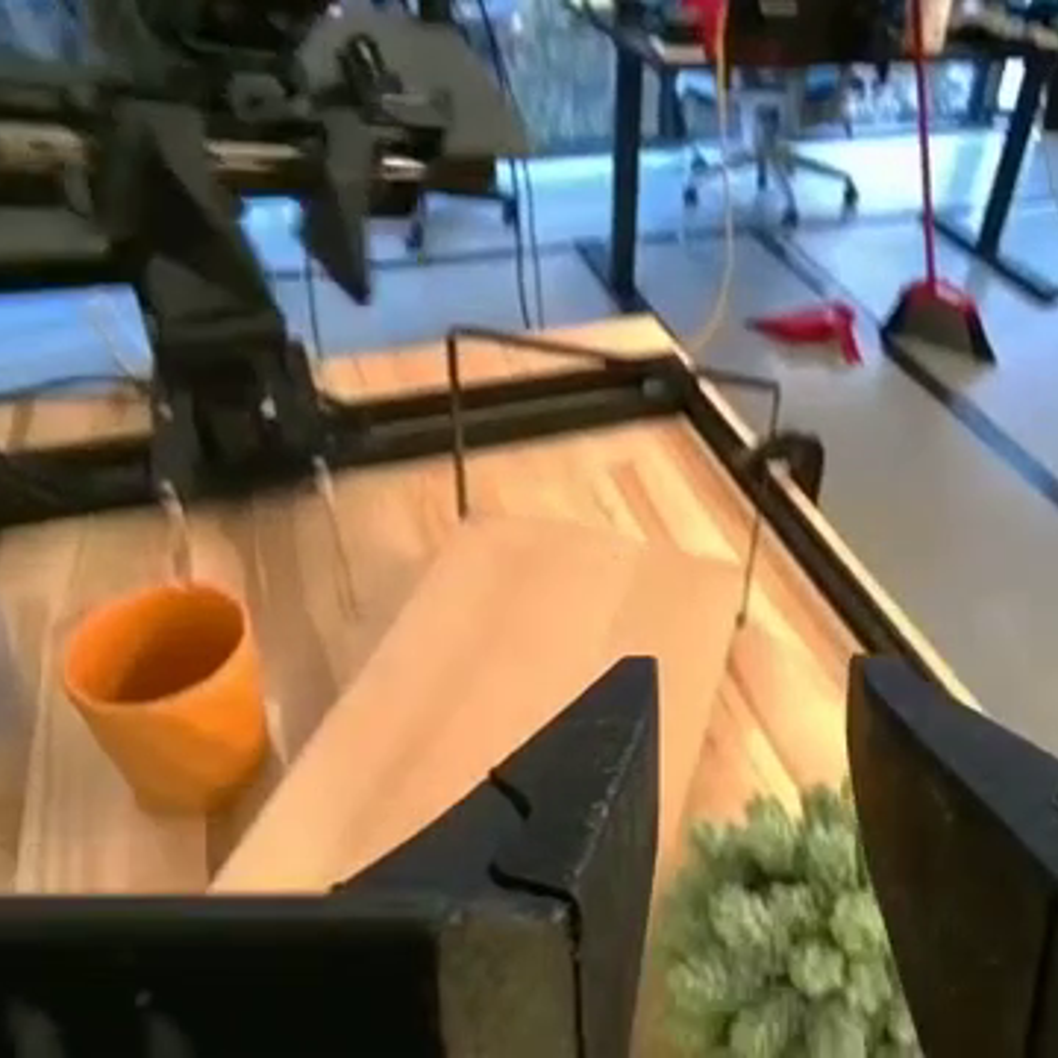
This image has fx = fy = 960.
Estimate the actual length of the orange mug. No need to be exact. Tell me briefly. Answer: Looks like 5 inches.
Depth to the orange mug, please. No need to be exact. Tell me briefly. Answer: 20 inches.
